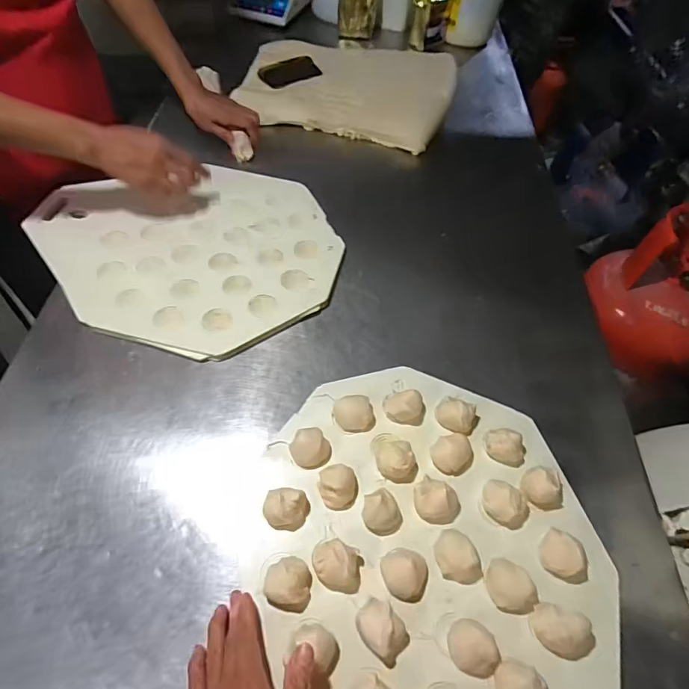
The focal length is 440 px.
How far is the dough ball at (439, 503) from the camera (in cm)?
50.1
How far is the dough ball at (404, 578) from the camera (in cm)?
45.9
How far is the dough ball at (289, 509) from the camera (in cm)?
49.0
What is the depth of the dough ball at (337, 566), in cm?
46.1
